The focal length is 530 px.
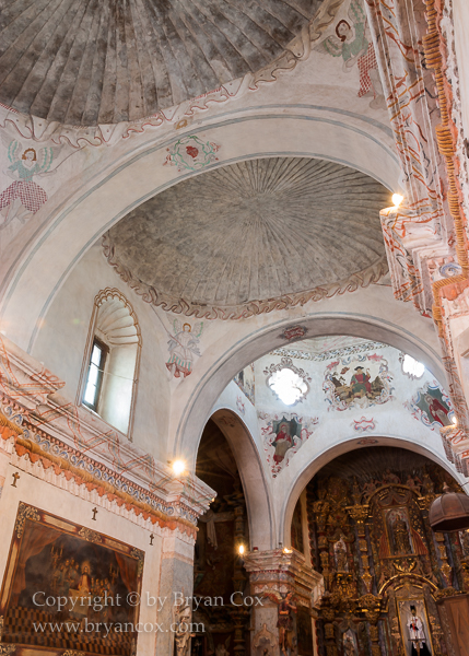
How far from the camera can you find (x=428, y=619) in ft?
53.2

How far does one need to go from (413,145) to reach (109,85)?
4.28m

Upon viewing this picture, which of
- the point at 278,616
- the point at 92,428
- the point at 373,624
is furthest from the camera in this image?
the point at 373,624

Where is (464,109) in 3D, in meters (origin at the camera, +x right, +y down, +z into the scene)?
(1.16, -1.10, 2.65)

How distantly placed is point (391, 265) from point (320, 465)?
12.4 meters

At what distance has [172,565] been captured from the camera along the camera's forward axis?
9.08 m

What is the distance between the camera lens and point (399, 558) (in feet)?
57.4

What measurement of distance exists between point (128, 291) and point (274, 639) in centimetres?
974

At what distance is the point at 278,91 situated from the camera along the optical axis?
650 cm

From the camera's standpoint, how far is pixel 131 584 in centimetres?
812

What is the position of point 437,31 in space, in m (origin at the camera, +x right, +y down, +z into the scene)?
(1.12, -1.63, 2.88)

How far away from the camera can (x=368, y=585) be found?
56.7ft

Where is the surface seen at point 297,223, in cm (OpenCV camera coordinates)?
(121, -199, 1000)

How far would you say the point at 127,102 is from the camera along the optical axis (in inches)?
269

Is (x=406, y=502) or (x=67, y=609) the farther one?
(x=406, y=502)

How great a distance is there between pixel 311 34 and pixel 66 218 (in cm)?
394

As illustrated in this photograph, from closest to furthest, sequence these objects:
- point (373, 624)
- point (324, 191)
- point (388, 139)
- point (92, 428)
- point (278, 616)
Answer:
point (388, 139) → point (92, 428) → point (324, 191) → point (278, 616) → point (373, 624)

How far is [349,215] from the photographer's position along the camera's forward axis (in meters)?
9.70

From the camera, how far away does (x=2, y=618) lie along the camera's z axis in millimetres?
5652

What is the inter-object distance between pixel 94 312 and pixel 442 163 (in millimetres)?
6675

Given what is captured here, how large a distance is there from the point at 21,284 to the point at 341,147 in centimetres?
458

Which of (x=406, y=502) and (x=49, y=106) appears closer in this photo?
(x=49, y=106)

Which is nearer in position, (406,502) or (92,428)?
(92,428)
